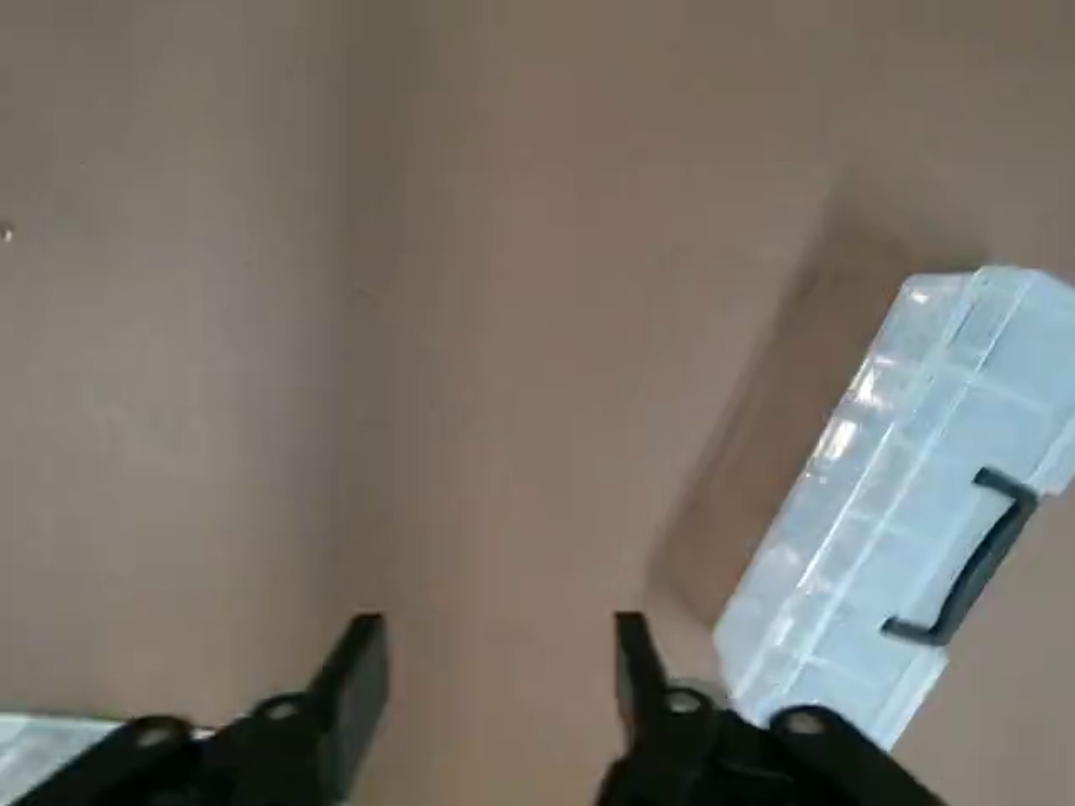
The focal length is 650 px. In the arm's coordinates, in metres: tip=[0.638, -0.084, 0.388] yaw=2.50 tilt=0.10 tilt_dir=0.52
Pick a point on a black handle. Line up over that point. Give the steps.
Black handle: at (998, 541)
Spot straight below the gripper: (549, 376)
Gap right in the picture: about 0.304 m
Gap up in the picture: about -0.096 m
Picture right, in the arm's axes = (cos(yaw), sin(yaw)) = (cos(2.50), sin(2.50)) = (-0.801, 0.598)
Picture up, in the arm's axes = (-sin(yaw), cos(yaw)) = (-0.598, -0.801)
Move = gap right * picture right + gap up * picture up = 0.304 * (-0.801, 0.598) + (-0.096) * (-0.598, -0.801) = (-0.186, 0.259) m
Goal = tip + move = (0.638, -0.084) + (-0.186, 0.259) = (0.452, 0.175) m
Length of the move = sqrt((-0.186)^2 + 0.259^2) = 0.319 m
Lined up already (within 0.02 m)? 0.319 >= 0.02, so no
